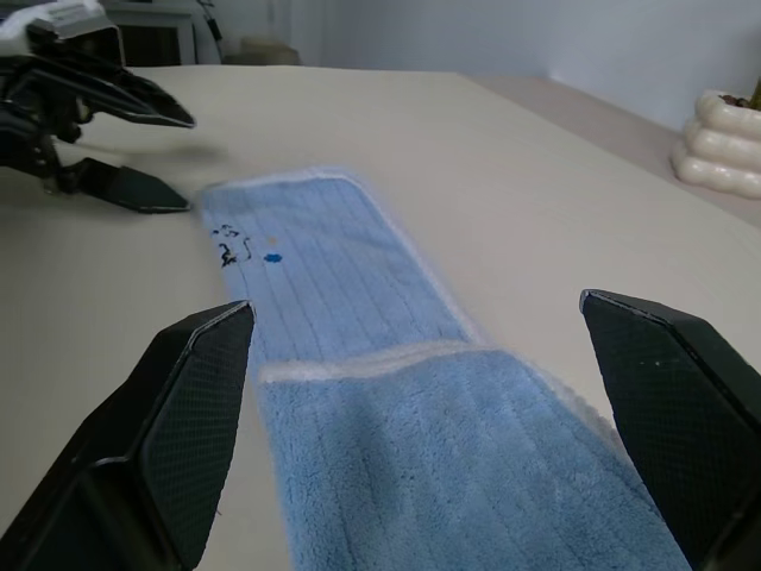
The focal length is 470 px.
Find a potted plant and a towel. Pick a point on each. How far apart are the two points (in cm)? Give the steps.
Potted plant: pixel (717, 154), depth ≈ 47.8 cm
Towel: pixel (429, 452), depth ≈ 16.8 cm
Difference in the image plane ≈ 38.0 cm
Depth difference = 47.8 - 16.8 = 31.0 cm
Total distance = √(difference in the image plane² + depth difference²) = √(38.0² + 31.0²) = 49.0 cm
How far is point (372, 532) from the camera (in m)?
0.147
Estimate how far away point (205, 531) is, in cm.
7.0
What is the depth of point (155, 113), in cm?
25.0
